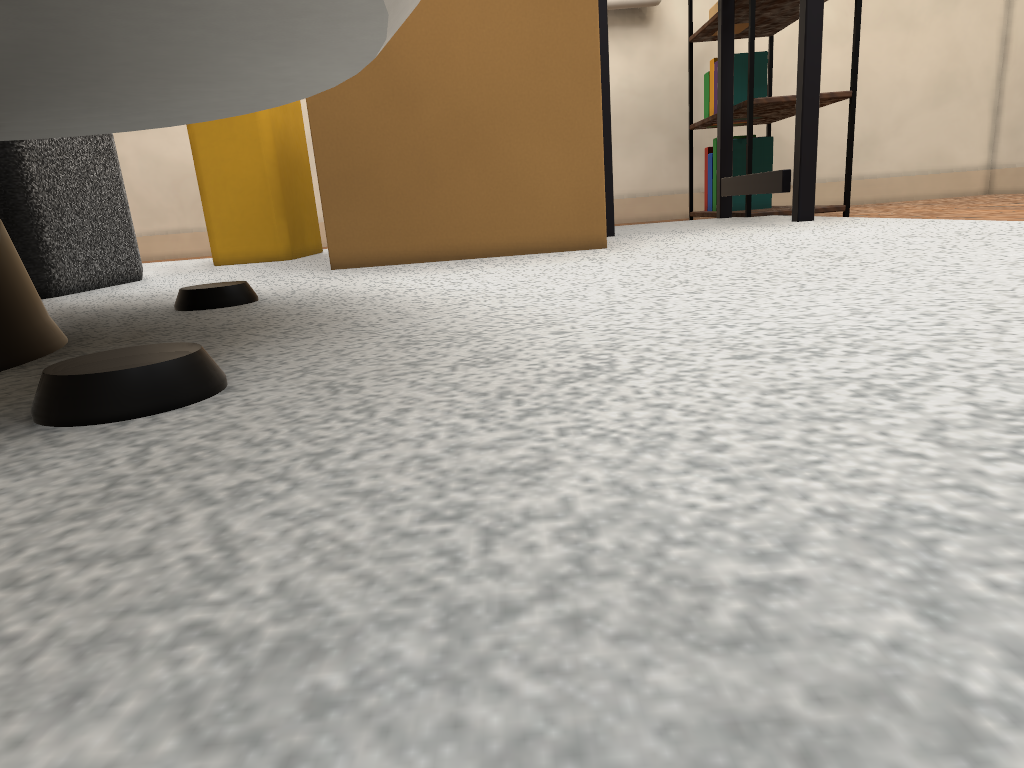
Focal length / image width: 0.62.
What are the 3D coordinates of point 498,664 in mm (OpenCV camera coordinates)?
(-3, 58, 134)

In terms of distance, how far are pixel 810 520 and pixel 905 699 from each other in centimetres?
6.9

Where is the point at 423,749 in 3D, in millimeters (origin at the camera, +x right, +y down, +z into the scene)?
(-16, 65, 114)

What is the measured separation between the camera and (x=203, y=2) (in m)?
0.449

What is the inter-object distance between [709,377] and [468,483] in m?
0.161

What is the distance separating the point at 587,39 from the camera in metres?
1.175

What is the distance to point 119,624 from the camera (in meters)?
0.158

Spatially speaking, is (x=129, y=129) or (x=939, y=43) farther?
(x=939, y=43)

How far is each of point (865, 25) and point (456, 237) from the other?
9.428ft

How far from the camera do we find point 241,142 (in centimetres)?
167.0

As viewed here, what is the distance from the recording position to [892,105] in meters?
3.130

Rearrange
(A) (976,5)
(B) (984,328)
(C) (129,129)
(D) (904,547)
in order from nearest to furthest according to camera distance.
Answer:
(D) (904,547), (B) (984,328), (C) (129,129), (A) (976,5)

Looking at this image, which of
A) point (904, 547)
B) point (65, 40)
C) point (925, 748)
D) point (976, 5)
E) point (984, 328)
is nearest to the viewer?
point (925, 748)

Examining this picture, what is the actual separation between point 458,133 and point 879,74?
283.5 centimetres

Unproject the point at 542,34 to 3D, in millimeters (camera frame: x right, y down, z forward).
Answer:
(55, -636, 1172)

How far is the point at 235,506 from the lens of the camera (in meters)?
0.220

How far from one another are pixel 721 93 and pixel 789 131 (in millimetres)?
1212

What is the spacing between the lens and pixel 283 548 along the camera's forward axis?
18.9 centimetres

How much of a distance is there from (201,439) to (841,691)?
27.0 cm

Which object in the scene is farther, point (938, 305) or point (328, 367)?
point (938, 305)

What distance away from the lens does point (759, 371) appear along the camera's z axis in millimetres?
333

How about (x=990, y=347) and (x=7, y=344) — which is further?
(x=7, y=344)

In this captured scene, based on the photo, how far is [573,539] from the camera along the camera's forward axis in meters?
0.181
